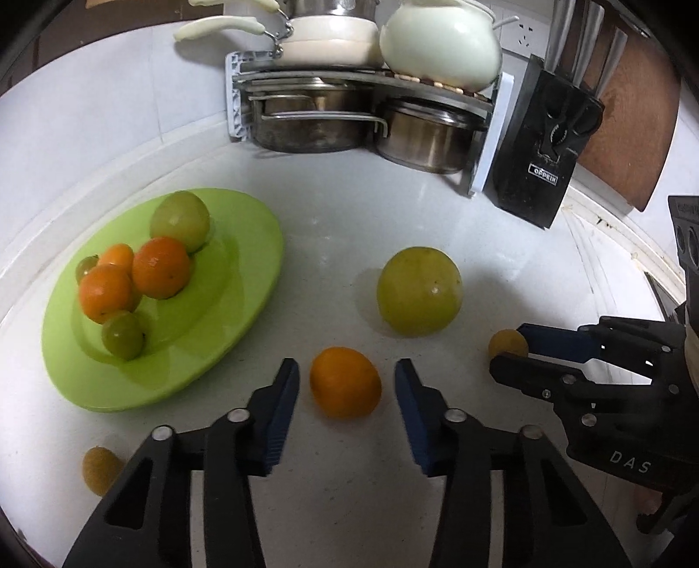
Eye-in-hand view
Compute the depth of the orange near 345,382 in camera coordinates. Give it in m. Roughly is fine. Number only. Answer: 0.11
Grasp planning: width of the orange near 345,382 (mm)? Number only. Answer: 32
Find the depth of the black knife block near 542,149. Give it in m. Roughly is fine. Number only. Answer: 0.22
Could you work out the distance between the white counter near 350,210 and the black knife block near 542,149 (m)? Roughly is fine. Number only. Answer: 0.25
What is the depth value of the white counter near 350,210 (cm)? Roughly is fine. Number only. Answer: 25
